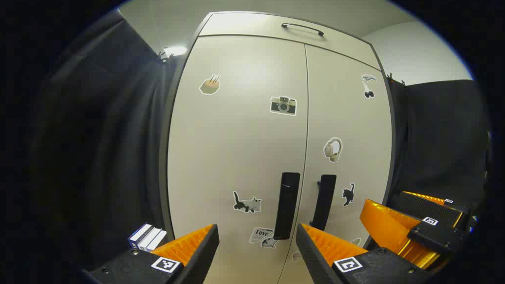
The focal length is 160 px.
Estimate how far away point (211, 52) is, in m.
0.25
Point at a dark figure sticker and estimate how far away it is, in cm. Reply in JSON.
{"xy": [248, 205], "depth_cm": 26.9}
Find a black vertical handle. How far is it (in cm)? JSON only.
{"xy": [289, 182], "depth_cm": 23.7}
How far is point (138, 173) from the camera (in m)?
0.68
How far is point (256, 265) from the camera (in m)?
0.29
